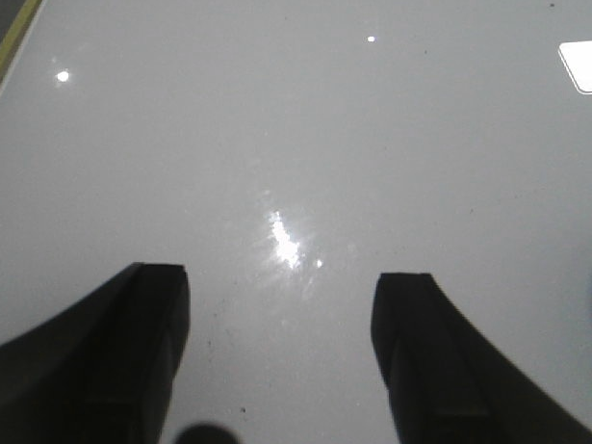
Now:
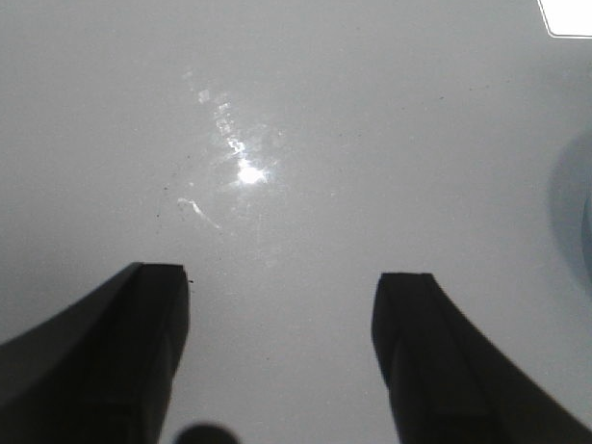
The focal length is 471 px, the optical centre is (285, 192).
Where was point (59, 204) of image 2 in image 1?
hidden
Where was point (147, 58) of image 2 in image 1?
[193, 190]
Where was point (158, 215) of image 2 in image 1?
[209, 346]
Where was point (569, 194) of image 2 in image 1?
out of view
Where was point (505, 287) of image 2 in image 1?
hidden
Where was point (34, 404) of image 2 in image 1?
on the gripper
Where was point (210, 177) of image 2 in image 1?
[255, 305]
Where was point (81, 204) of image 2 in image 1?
hidden
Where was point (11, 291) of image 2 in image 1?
hidden
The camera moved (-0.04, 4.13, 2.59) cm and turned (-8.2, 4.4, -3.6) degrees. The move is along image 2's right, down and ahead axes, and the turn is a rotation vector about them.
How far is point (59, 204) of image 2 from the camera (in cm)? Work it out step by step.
Same point in image 1: hidden, so can't triangulate
Depth ≈ 32.2 cm
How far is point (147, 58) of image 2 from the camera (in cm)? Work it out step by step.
Same point in image 1: (193, 190)
Lens distortion: small
With the camera's turn undone = (193, 190) rotated by (8.2, -4.4, 3.6) degrees = (156, 114)
Parallax in y = 114 − 58 = 56 px
Pixels from centre = 114 − 192 = -78 px
Depth = (focal length × move down − pixels from centre × move ahead) ÷ parallax = (471 × 4.13 − (-78) × 2.59) ÷ 56 = (1945.23 − (-202.02)) ÷ 56 = 2147.25 ÷ 56 = 38.3 cm
